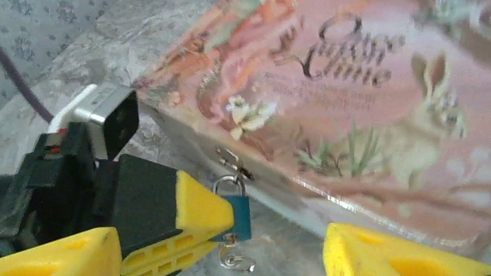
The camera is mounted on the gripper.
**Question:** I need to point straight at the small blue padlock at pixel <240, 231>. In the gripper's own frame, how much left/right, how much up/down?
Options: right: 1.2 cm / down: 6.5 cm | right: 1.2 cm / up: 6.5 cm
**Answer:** right: 1.2 cm / down: 6.5 cm

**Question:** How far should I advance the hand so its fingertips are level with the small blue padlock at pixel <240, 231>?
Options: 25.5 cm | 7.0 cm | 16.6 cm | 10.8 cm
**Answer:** 7.0 cm

